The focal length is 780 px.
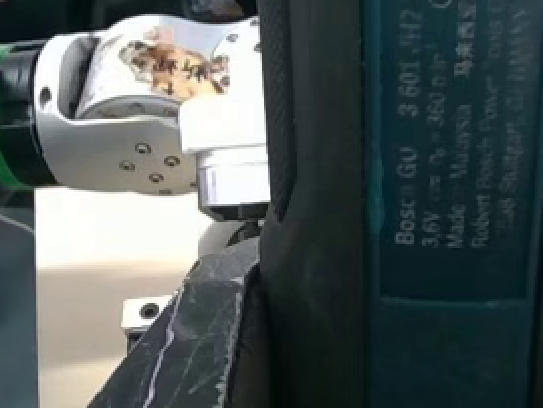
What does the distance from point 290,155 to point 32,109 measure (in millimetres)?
228

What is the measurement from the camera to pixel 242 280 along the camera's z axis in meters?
0.076

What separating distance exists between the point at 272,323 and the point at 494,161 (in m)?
0.028

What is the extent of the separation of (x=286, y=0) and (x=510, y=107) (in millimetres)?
20

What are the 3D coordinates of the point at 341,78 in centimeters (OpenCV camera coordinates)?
(0.6, -1.0, 6.2)

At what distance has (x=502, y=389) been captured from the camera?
68mm

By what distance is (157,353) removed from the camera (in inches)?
2.68

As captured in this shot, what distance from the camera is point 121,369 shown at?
2.69 inches

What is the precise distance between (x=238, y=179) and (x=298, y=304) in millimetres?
117

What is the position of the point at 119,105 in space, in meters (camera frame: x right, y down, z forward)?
(-0.049, -0.033, 0.270)

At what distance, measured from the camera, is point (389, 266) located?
0.215 feet

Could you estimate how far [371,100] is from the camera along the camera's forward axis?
6.1cm

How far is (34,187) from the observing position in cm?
30.0

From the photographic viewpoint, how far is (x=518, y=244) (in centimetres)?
6.3

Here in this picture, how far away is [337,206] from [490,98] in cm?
1.5

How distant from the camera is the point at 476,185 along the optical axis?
0.061 m

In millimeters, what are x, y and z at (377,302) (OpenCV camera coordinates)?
(9, 8, 67)

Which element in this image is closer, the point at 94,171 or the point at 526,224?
the point at 526,224

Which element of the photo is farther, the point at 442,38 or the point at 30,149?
the point at 30,149

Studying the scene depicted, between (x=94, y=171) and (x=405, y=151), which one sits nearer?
(x=405, y=151)
